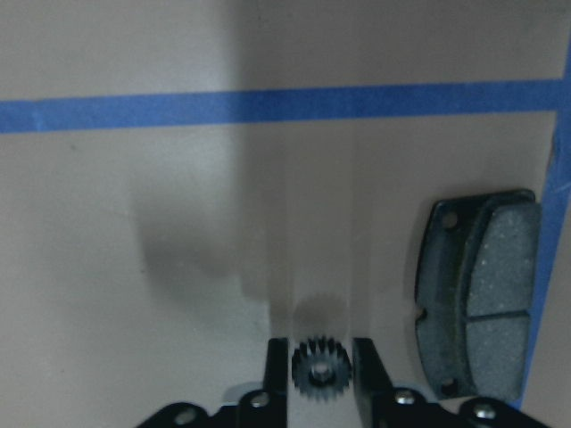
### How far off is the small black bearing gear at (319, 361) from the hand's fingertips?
The gap is 0.5 in.

